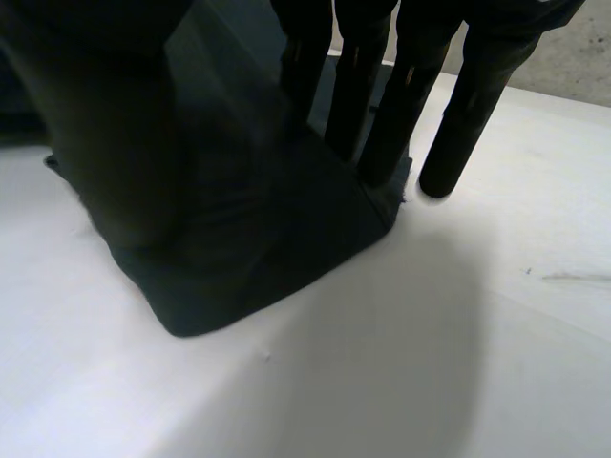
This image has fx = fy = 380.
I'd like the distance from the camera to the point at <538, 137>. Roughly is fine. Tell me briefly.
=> Depth: 32 cm.
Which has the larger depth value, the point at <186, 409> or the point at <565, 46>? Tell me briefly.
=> The point at <565, 46>.
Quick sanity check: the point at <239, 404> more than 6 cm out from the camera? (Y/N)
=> Y
